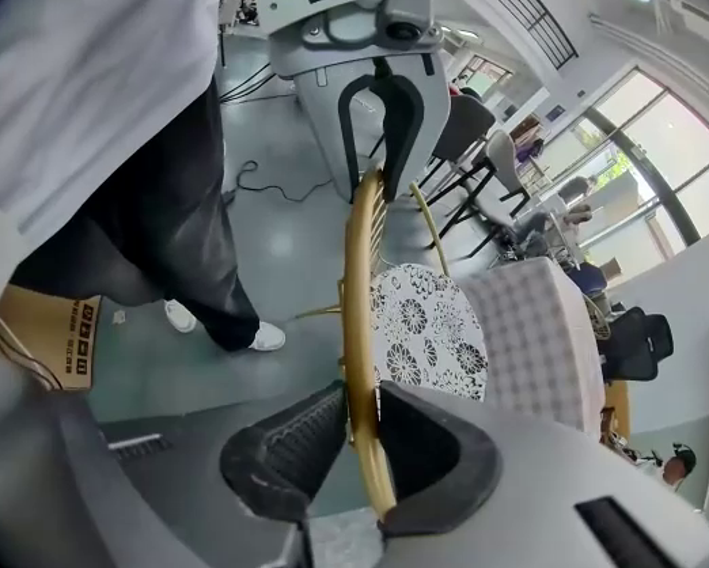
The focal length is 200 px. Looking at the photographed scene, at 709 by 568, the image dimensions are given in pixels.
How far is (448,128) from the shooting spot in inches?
33.60

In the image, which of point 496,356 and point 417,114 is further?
point 496,356

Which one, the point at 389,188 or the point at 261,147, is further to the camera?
the point at 261,147

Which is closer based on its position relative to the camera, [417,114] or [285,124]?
[417,114]

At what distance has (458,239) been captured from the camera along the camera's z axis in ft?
5.29

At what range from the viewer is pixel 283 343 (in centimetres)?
73.9

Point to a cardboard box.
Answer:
(46, 332)

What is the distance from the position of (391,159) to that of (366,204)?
51mm

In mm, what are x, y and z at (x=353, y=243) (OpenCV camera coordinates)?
(0, -24, 123)

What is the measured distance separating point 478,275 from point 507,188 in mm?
903

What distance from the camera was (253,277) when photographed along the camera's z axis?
804mm

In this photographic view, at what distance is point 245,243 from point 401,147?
87.9cm

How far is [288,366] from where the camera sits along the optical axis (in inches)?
29.11

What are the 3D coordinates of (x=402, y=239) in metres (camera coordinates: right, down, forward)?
(0.315, -0.289, 1.297)

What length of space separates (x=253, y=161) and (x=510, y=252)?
2.44 meters

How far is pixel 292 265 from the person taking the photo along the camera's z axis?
896 millimetres

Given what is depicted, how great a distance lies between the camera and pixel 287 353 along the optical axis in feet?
2.48

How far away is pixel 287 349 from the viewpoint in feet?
2.50
